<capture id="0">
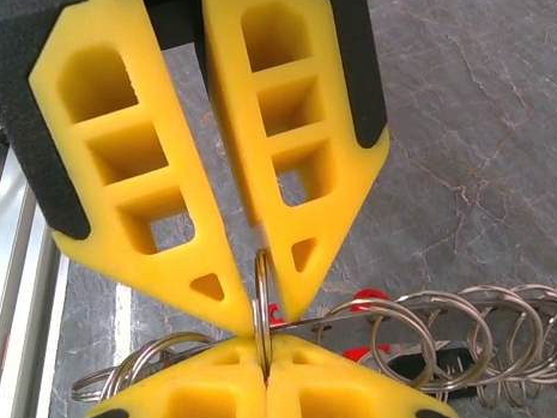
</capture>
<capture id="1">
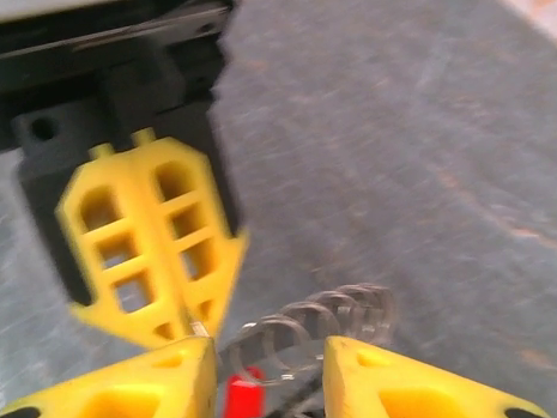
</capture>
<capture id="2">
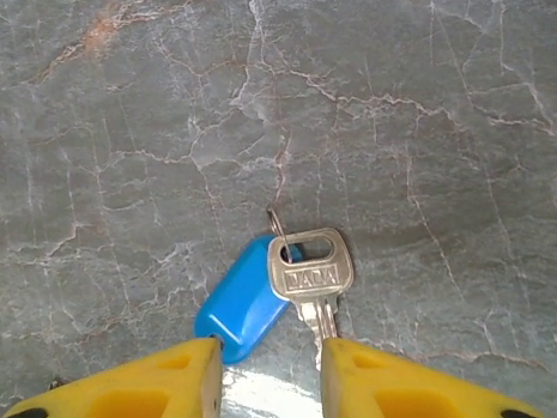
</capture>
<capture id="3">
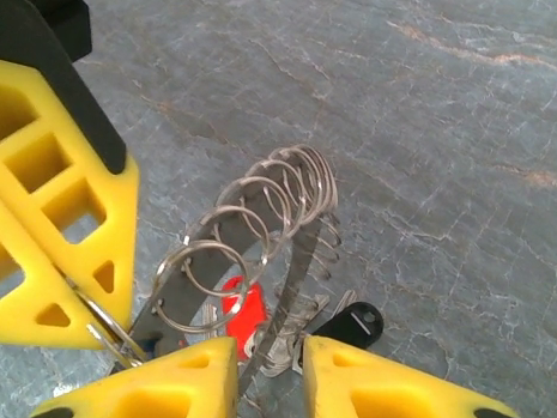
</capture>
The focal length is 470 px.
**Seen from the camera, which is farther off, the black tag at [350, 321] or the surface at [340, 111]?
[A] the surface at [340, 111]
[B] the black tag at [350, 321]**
A

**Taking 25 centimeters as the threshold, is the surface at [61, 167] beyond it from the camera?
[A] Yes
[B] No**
B

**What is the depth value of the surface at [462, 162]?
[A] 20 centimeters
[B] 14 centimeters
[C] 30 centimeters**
C

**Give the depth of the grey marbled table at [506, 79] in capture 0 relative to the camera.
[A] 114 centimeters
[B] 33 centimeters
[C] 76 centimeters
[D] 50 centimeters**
B

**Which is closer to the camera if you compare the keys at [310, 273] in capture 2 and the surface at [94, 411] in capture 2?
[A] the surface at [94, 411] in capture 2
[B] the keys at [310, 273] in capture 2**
A

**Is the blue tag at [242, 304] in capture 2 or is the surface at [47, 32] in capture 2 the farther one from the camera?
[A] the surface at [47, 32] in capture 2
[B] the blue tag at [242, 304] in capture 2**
A

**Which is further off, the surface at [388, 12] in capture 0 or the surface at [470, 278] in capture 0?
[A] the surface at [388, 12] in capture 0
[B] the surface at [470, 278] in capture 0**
A

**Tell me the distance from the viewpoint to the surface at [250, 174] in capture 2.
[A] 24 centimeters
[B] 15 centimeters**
B

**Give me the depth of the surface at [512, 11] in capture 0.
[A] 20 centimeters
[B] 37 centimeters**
B

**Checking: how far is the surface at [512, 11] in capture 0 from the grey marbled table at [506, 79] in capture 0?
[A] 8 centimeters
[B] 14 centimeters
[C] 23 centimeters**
A

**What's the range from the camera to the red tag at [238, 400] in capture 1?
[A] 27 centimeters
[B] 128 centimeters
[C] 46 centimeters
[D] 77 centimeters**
A

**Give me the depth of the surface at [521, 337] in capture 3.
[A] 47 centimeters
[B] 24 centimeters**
B

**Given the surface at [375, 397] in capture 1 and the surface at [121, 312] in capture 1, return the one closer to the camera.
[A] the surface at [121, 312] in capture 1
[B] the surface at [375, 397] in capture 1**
B

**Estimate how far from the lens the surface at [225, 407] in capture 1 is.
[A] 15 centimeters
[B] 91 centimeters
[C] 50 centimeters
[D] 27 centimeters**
D

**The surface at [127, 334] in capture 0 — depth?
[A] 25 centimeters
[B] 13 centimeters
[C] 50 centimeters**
A

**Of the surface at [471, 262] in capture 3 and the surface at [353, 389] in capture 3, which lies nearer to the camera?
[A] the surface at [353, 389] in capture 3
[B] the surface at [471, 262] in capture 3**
A

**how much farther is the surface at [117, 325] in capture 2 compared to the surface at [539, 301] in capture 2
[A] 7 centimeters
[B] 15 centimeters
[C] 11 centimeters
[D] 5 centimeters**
D

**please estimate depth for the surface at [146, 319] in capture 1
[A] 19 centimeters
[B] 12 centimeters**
B

